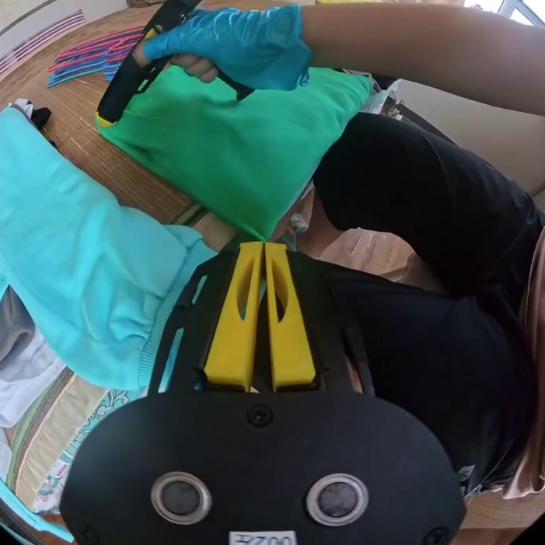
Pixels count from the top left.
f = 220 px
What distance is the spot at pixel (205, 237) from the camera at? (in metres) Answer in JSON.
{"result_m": 0.188}

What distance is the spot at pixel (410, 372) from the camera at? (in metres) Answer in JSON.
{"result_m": 0.155}

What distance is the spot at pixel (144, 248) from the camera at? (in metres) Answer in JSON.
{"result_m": 0.154}

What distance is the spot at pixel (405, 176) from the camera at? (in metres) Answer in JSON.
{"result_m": 0.251}

